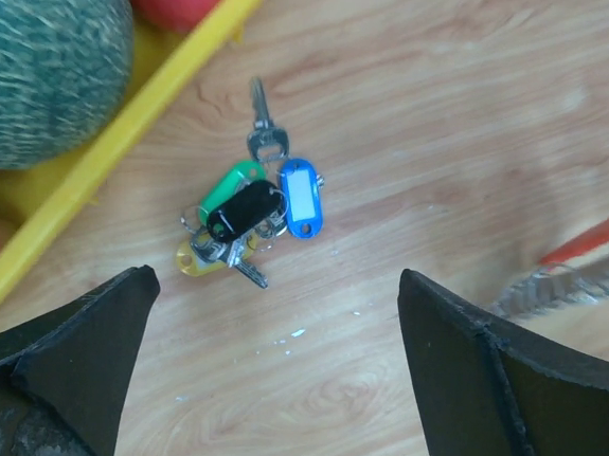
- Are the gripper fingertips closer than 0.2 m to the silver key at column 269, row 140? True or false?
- True
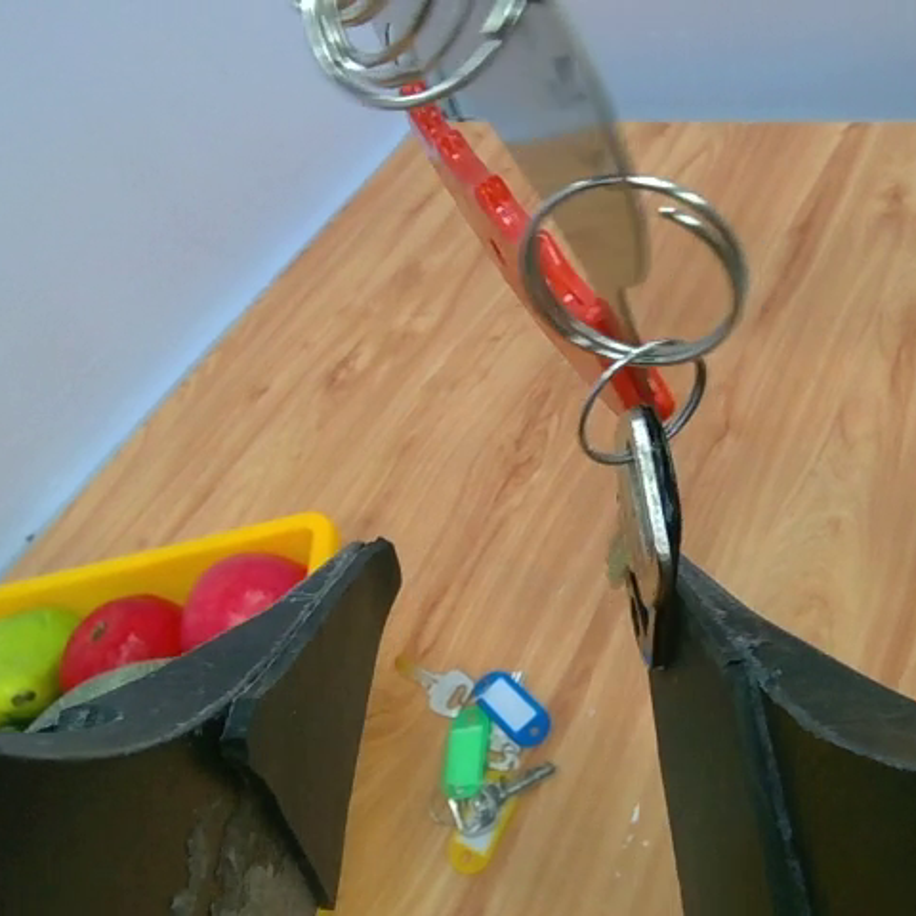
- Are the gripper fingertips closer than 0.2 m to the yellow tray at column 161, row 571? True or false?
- False
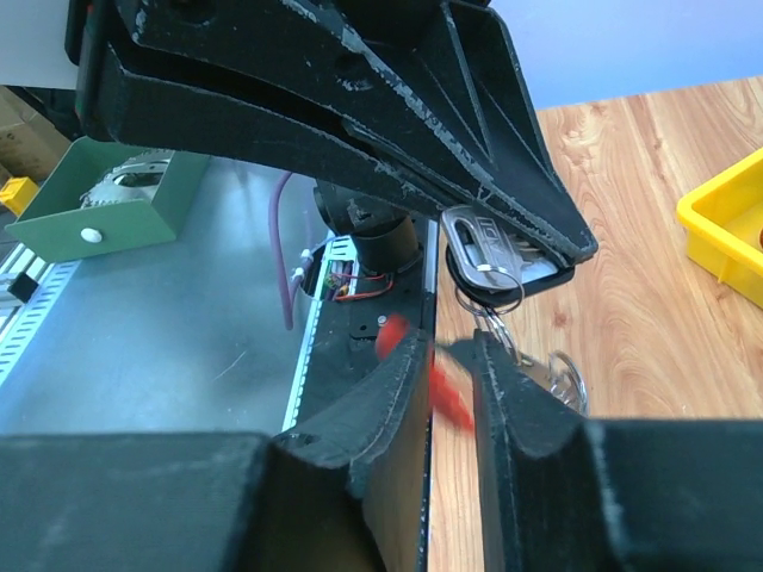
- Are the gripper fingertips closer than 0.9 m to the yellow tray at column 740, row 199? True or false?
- True
